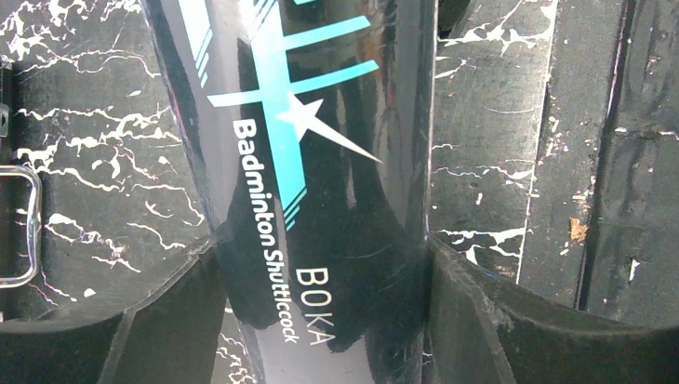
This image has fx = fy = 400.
(1) For this photo, is point (634, 86) or the long black tube at (306, 133) closer to the camera?
Solution: The long black tube at (306, 133)
(2) Give me the direct distance from the long black tube at (306, 133) to point (22, 90). Answer in centimeters. Round it.
Solution: About 39 cm
(3) Determine whether point (619, 235) or point (338, 223) is closer to the camera.
Solution: Point (338, 223)
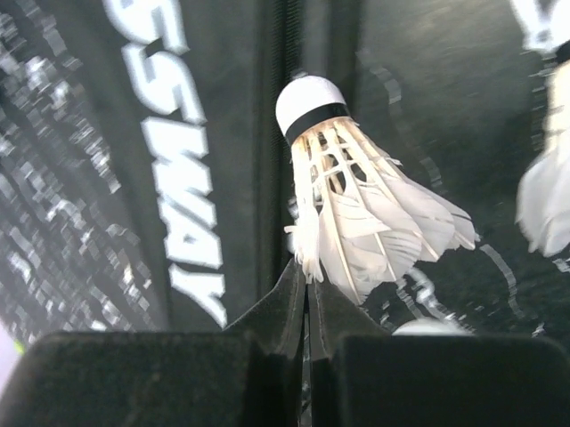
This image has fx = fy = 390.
(4) For this photo, is point (25, 137) or the white shuttlecock at (352, 221) closer to the camera?
Solution: The white shuttlecock at (352, 221)
(5) Give me the direct distance from point (491, 136) to the white shuttlecock at (352, 221). Answer in centimeters. Round it.
Solution: About 9 cm
(6) Determine whether point (103, 146) or point (491, 136) is closer to the camera.
Solution: Point (491, 136)
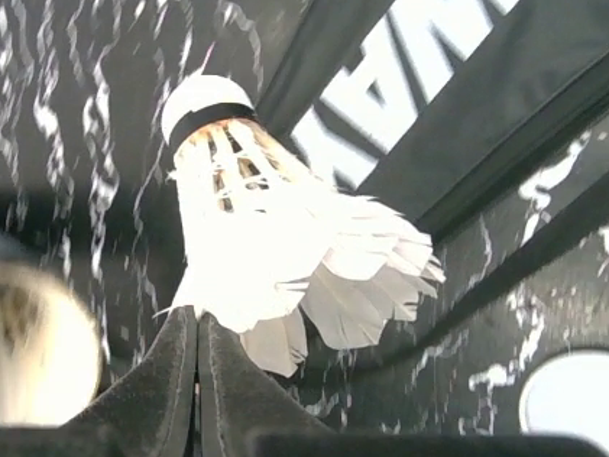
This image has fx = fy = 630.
(7) For this photo, is point (115, 313) or point (417, 132) closer to the camera?
Solution: Point (417, 132)
(8) Give me the direct distance from point (115, 313) to point (527, 314). Answer in centimeters. Round it.
Solution: About 28 cm
(9) Determine whether point (41, 119) or point (527, 314) is closer to the camera.
Solution: Point (527, 314)
